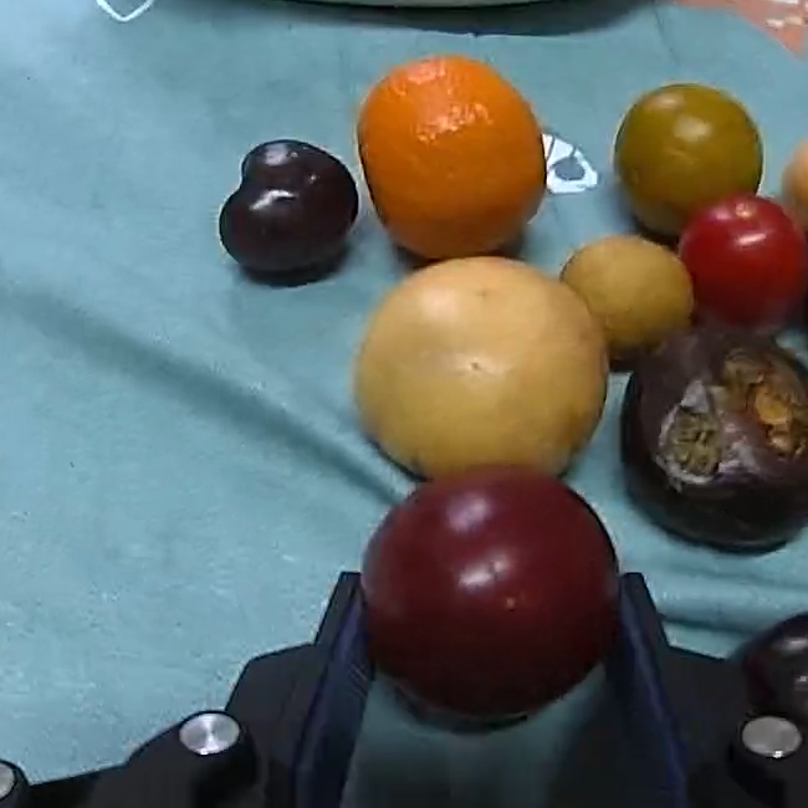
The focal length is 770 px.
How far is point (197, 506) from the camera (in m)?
0.133
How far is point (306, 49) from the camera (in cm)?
22.1
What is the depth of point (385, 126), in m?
0.151
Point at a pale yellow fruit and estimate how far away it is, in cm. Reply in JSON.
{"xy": [484, 356], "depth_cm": 12.5}
